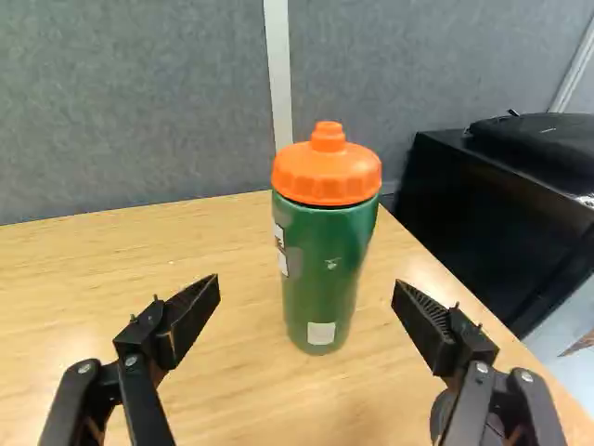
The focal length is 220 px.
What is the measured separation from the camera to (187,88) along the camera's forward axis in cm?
39.5

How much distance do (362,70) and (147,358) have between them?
56.3 cm

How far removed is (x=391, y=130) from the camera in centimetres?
55.1

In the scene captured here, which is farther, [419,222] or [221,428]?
[419,222]

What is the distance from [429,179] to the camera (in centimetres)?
54.8

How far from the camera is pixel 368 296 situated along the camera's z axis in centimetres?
28.4

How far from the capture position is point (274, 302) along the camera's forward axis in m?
0.28

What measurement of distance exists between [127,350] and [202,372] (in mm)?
142

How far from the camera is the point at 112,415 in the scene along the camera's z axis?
184 mm

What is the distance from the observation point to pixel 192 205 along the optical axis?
46.4cm

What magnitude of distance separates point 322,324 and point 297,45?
0.48 meters

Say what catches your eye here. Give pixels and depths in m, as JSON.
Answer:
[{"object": "bottle", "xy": [323, 259], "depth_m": 0.139}, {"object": "divider", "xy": [131, 102], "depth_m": 0.382}, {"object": "bench", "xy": [83, 307], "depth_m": 0.270}, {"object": "orange lid", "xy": [327, 177], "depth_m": 0.111}]

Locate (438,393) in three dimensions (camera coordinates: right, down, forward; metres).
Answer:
(0.122, 0.147, 0.200)

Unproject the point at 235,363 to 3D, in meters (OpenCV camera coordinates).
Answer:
(-0.070, 0.132, 0.221)

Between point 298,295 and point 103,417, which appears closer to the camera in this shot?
point 103,417

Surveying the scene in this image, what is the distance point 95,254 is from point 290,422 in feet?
1.25

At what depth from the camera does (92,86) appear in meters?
0.35

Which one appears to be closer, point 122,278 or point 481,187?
point 122,278
